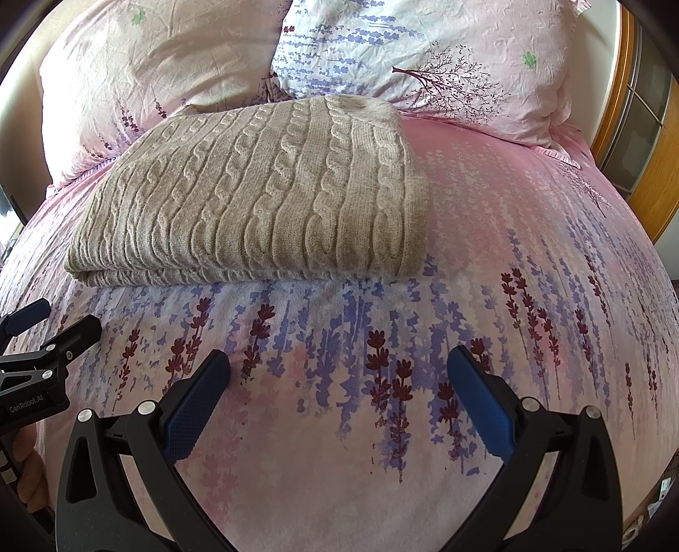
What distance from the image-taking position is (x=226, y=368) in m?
0.11

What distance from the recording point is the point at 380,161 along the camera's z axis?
12.8 centimetres

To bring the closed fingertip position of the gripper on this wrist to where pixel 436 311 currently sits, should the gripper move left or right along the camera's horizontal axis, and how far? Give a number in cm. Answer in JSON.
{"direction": "right", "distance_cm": 5.1}

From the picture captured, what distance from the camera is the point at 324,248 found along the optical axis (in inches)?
4.08

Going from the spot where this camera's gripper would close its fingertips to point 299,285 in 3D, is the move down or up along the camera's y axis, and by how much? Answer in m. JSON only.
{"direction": "up", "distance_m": 0.032}

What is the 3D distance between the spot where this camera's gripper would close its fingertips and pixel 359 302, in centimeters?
2.6

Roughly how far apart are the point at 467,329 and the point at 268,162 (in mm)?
141

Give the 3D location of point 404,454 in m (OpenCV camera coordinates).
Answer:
(0.028, 0.076, 0.090)

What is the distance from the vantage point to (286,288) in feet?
0.46

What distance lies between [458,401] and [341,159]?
0.451ft

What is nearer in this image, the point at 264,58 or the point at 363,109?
the point at 363,109

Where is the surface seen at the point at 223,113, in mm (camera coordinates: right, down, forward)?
(-101, -144, 182)

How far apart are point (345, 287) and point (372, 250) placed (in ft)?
0.14

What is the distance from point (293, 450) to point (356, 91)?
344 millimetres

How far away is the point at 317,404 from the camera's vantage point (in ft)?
0.34

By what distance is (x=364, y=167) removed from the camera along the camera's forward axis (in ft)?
0.42

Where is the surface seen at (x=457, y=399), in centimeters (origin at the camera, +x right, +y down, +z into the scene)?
(5.6, 5.8, 10.4)

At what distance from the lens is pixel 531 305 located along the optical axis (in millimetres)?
131

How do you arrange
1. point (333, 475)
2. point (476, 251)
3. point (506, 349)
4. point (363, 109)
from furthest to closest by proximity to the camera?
1. point (363, 109)
2. point (476, 251)
3. point (506, 349)
4. point (333, 475)

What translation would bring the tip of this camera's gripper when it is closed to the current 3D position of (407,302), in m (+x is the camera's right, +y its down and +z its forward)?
(0.035, -0.023, 0.006)

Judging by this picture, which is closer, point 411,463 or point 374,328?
point 411,463

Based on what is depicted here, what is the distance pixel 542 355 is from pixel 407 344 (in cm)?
8.6

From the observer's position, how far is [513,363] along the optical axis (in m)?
0.11

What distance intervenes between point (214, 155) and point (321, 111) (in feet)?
0.30

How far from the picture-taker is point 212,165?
132mm

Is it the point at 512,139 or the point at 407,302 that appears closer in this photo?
the point at 407,302

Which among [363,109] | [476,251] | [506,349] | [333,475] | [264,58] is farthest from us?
[264,58]
